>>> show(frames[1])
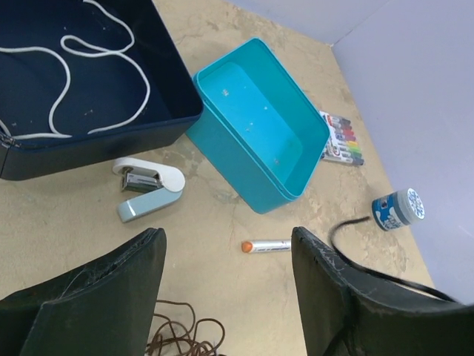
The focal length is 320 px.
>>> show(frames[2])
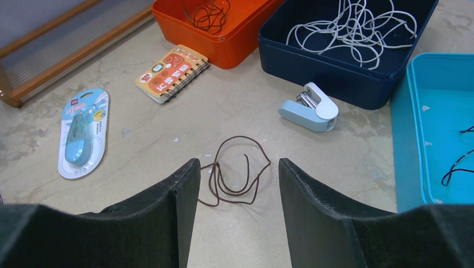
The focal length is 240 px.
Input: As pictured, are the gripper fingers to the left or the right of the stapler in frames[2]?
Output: Left.
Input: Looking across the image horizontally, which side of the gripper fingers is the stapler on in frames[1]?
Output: Left.
